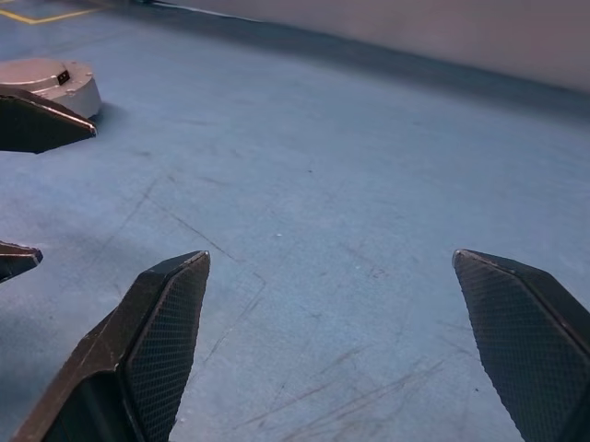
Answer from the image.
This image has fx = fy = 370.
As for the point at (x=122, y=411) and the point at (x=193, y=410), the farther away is the point at (x=193, y=410).
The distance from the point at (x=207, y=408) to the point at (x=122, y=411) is 10.6 cm.
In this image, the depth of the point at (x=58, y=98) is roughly 28.8 cm.
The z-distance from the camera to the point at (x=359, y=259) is 22.2 cm.
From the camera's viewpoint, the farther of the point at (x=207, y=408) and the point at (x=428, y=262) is the point at (x=428, y=262).
